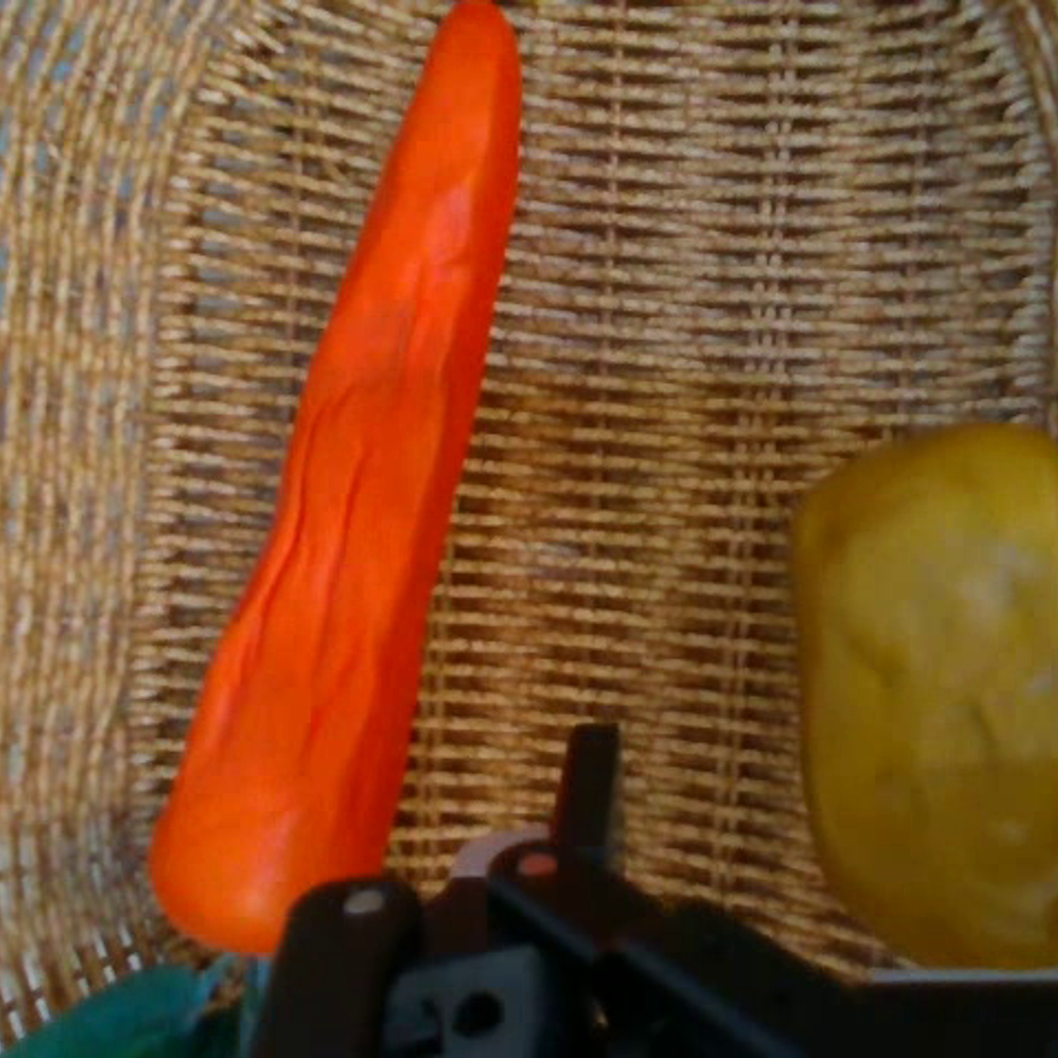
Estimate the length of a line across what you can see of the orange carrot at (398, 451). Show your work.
True size: about 16.0 cm
Opposite edges: (235, 950), (522, 77)
Size in the image = sqrt((522 - 235)^2 + (950 - 77)^2) = 919 px
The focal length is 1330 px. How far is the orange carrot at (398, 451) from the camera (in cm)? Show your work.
Depth = focal length * true size / size in the image = 1330 * 16.0 / 919 = 23.2 cm
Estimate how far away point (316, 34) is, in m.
0.26
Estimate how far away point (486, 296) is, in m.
0.24
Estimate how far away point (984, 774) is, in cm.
19.9
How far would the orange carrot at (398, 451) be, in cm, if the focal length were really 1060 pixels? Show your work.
Depth = focal length * true size / size in the image = 1060 * 16.0 / 919 = 18.5 cm
